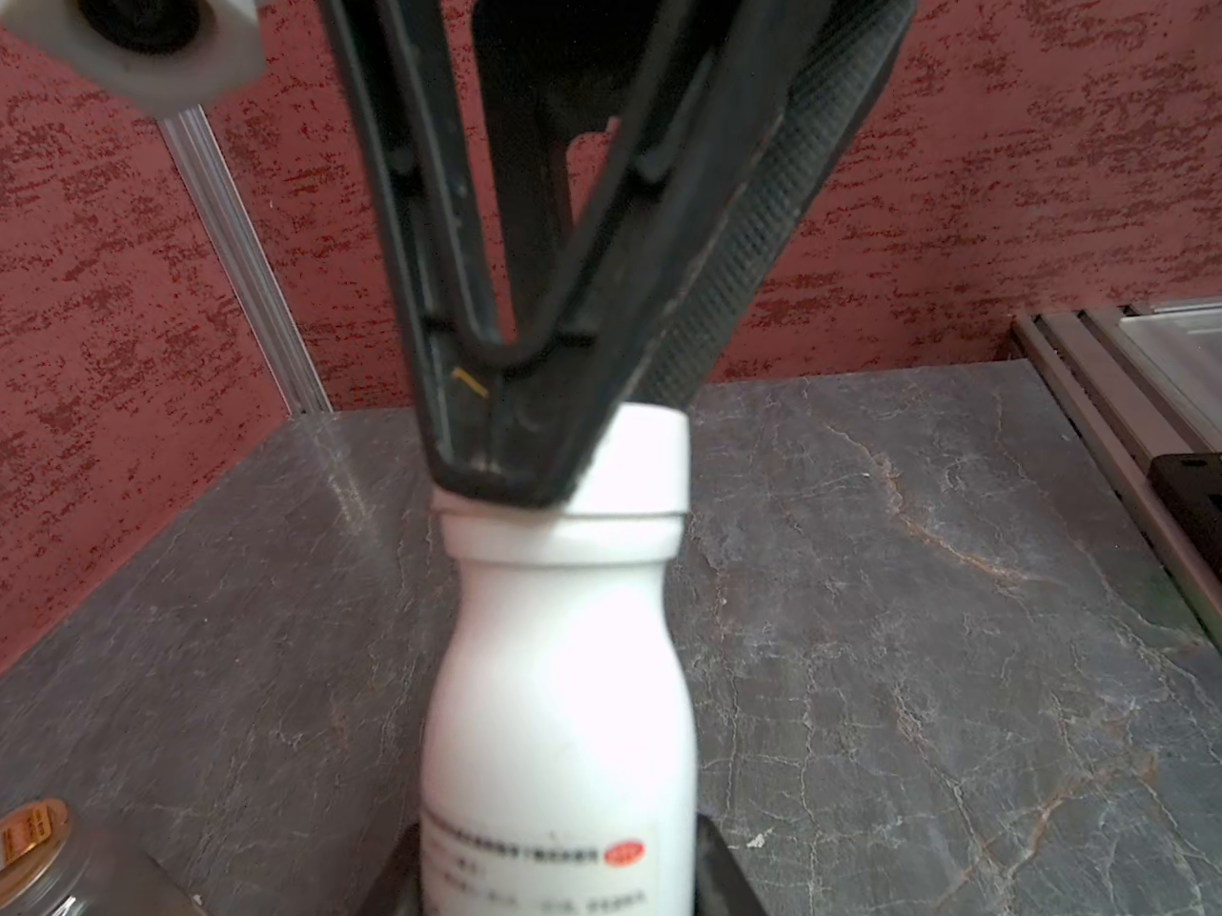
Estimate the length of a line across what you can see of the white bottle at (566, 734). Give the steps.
True span ≈ 3.1 cm
Edge pixels: (425, 733), (694, 735)
Span in the image = √((694 - 425)² + (735 - 733)²) = 269 px
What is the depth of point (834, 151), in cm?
9.1
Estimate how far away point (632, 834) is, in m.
0.068
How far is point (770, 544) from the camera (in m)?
0.392
